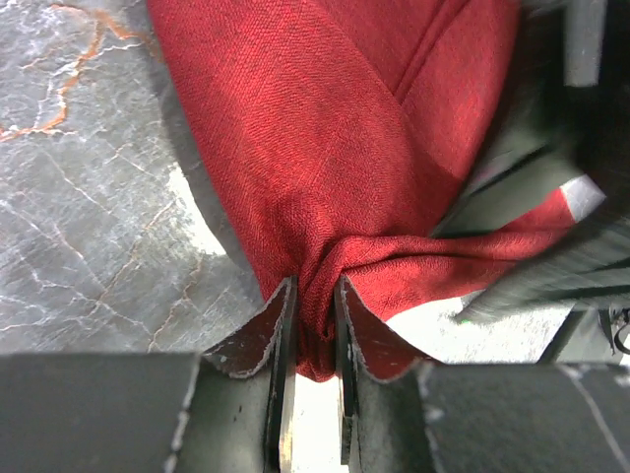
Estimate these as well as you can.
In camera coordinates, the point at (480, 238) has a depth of 19 cm.
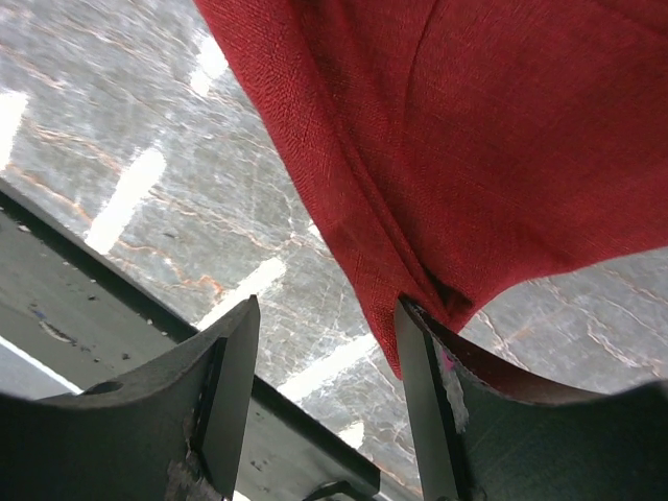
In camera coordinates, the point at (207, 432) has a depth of 9 cm.
